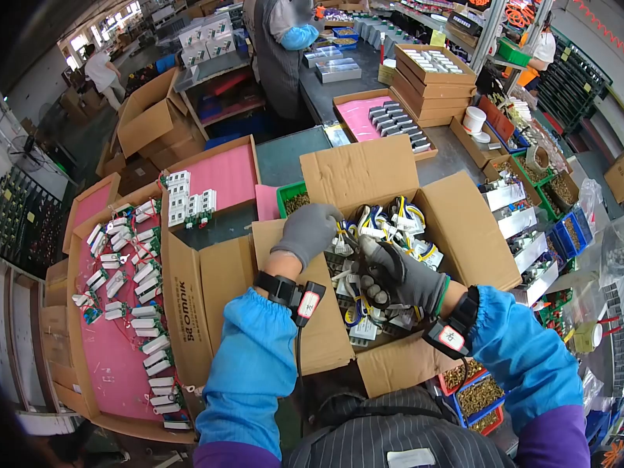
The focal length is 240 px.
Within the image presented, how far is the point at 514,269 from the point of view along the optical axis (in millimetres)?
338

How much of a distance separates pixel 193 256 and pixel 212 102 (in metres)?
1.709

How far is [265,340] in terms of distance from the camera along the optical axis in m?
0.265

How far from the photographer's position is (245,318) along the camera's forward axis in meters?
0.277

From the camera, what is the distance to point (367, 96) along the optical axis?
93.6 cm

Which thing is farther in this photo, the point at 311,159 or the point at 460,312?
the point at 311,159

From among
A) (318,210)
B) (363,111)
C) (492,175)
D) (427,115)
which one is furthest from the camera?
(363,111)

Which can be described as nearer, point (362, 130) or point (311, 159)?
point (311, 159)

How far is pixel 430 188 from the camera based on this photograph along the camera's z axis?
17.53 inches

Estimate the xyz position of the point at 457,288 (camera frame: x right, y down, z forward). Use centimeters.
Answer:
(19.8, 7.6, 27.8)

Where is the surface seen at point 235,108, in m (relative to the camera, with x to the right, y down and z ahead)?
(-0.619, -0.983, 1.636)

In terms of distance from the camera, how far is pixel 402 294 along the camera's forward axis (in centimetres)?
32.6

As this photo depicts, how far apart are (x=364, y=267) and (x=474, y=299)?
0.619ft

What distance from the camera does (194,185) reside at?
2.789 ft

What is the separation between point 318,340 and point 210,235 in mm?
588

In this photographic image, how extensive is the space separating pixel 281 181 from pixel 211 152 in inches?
13.62

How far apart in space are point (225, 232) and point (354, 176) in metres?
0.513

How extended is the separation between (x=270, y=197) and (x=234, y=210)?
0.134 m

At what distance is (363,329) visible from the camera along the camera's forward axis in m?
0.391

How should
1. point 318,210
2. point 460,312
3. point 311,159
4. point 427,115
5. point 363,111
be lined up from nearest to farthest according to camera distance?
point 460,312
point 318,210
point 311,159
point 427,115
point 363,111

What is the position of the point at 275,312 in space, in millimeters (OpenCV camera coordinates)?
(-48, 101, 297)

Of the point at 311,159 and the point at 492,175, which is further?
the point at 492,175

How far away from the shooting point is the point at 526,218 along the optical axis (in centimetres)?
53.2
